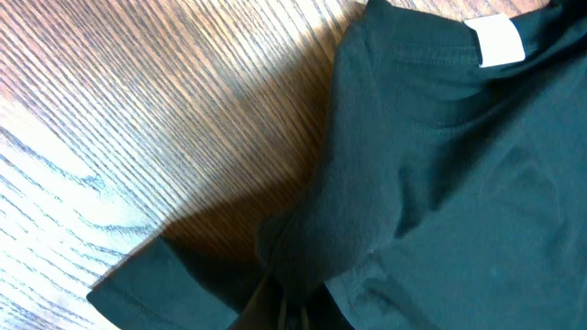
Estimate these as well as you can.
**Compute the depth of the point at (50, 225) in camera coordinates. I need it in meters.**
0.156 meters.

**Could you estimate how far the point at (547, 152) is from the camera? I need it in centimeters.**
22.1 centimeters.

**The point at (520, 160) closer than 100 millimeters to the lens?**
Nope.

